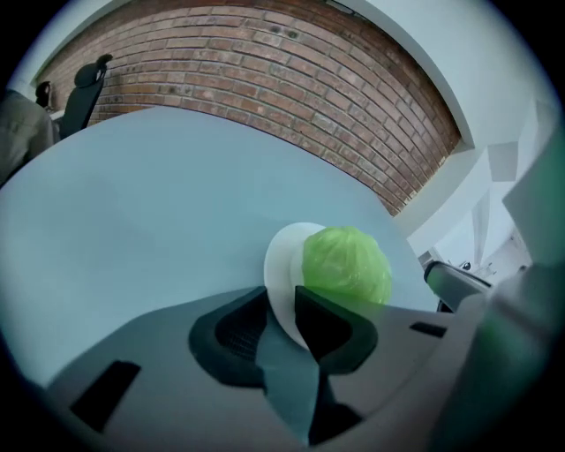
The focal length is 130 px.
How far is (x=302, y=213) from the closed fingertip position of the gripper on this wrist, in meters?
0.122

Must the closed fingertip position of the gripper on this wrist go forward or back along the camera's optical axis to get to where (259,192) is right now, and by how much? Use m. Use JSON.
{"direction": "forward", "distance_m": 0.087}

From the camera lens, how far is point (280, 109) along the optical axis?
1.456 feet

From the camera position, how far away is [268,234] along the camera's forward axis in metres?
0.148

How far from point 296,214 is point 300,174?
167 mm

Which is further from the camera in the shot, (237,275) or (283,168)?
(283,168)

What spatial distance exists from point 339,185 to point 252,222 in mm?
353

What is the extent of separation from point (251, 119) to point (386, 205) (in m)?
0.897

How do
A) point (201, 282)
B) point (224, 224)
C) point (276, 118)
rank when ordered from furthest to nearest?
1. point (276, 118)
2. point (224, 224)
3. point (201, 282)

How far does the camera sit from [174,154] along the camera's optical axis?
178 millimetres

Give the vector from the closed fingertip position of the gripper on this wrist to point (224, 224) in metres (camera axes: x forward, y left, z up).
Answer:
(0.023, 0.068, 0.053)

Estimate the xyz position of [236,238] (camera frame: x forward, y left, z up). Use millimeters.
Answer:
(127, 46, -15)

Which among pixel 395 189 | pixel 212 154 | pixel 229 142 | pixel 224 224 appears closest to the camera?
pixel 224 224

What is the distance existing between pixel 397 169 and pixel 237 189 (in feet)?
2.720

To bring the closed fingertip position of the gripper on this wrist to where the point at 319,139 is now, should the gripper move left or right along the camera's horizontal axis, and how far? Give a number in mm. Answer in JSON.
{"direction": "right", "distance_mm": 156}

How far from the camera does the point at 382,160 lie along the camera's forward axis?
54.5 centimetres

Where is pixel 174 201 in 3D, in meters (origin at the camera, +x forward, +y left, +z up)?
(0.123, 0.120, 0.025)

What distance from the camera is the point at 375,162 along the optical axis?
56.1 centimetres

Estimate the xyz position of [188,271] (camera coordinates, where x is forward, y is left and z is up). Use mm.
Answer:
(88, 73, -37)

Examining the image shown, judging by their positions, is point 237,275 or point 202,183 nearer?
point 237,275

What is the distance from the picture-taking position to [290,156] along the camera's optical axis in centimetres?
39.3

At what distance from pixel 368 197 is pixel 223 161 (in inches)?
21.06

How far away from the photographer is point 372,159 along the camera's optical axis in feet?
1.813

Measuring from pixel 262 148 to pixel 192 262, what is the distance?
0.354 m

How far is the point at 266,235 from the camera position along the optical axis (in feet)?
0.480

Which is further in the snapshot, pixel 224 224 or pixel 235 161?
pixel 235 161

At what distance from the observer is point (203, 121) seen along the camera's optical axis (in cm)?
35.7
